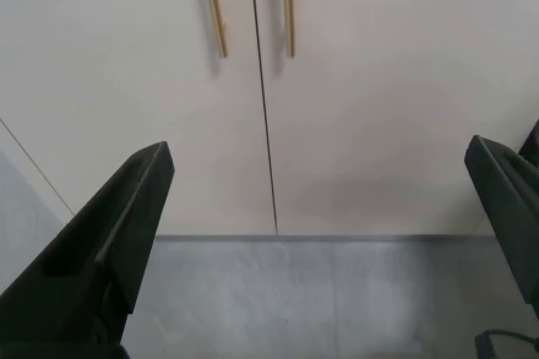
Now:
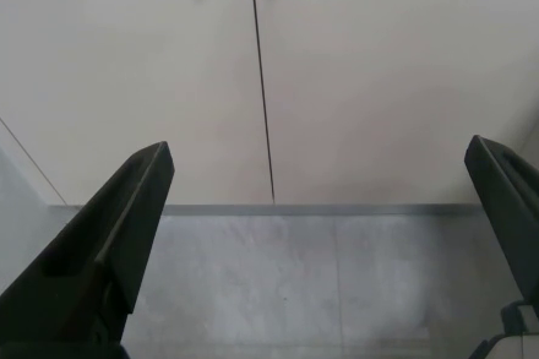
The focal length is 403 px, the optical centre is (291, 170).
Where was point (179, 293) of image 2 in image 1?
[191, 315]
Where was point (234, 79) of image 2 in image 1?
[243, 137]
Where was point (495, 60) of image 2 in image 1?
[471, 122]
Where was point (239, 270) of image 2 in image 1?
[245, 293]
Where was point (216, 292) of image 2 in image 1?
[224, 314]
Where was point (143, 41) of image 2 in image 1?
[166, 108]
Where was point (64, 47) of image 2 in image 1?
[96, 113]
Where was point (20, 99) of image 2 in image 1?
[55, 152]
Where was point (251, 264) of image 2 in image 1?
[256, 287]
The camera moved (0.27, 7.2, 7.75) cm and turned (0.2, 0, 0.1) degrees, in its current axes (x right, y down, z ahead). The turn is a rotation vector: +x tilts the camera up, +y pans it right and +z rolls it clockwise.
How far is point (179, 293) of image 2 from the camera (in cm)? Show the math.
Match in image 1: (191, 315)
Lens distortion: small
With the camera's turn undone = (191, 315) rotated by (-0.2, 0, -0.1) degrees = (191, 317)
Disparity in y = 317 - 293 = 24 px
Pixels from centre = 317 - 170 = 147 px
Depth = (focal length * move down - pixels from centre * move ahead) / disparity = (403 * 7.2 - 147 * 7.75) / 24 = (2901.6 - 1139.25) / 24 = 1762.35 / 24 = 73.4 cm
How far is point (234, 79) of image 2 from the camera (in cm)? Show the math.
Match in image 1: (243, 137)
Lens distortion: small
With the camera's turn undone = (243, 137) rotated by (-0.2, 0, -0.1) degrees = (243, 138)
Disparity in y = 138 - 79 = 59 px
Pixels from centre = 138 - 170 = -32 px
Depth = (focal length * move down - pixels from centre * move ahead) / disparity = (403 * 7.2 - (-32) * 7.75) / 59 = (2901.6 - (-248)) / 59 = 3149.6 / 59 = 53.4 cm
